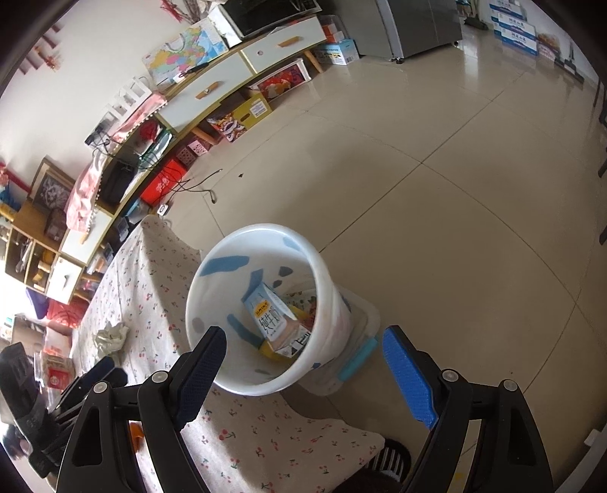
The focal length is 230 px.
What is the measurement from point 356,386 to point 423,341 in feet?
0.553

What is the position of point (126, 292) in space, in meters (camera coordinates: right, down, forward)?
(-0.321, 0.046, 0.329)

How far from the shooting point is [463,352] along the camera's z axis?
0.378 metres

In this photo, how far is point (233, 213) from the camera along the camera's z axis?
77.1 cm

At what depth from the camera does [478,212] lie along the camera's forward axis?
45.7 cm

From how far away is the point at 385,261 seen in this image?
0.514 m

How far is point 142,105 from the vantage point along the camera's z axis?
0.696m

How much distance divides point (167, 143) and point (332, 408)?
118.8 cm

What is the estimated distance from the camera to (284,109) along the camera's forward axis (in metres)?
0.955

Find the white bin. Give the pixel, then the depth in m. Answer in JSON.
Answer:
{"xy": [326, 296], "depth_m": 0.204}

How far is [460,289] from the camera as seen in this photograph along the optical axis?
0.425 metres

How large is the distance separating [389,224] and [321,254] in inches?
7.36

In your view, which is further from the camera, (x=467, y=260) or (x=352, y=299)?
(x=467, y=260)

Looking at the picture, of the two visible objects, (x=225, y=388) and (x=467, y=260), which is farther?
(x=467, y=260)

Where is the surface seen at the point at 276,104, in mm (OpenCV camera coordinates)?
(-152, -862, 1013)

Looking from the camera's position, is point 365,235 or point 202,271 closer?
point 202,271

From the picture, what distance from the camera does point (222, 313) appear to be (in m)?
0.316

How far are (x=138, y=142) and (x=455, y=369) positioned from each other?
4.995 feet
